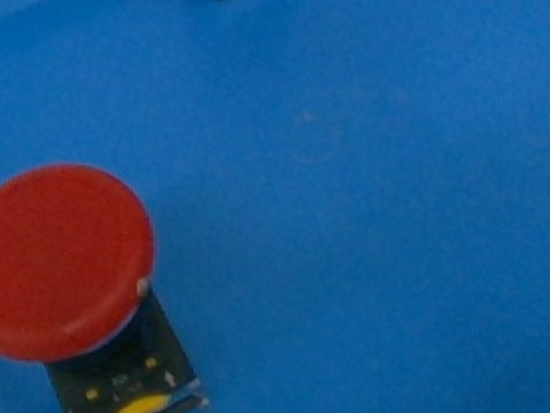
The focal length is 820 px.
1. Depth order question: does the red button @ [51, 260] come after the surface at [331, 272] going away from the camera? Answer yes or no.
no
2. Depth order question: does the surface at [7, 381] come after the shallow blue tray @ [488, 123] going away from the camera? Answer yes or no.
no
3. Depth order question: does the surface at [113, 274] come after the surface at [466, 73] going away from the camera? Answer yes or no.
no
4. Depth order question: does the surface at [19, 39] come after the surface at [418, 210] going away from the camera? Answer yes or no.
yes
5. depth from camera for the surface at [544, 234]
around 22.9 cm
